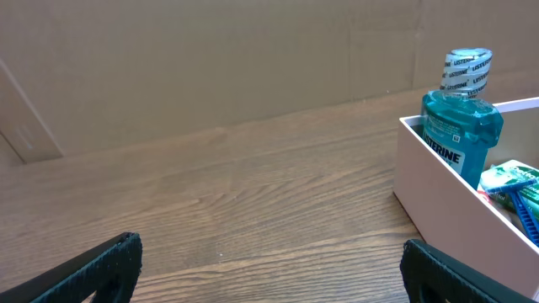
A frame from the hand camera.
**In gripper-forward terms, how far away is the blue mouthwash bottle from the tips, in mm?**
approximately 147 millimetres

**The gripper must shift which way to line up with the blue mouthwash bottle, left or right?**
right

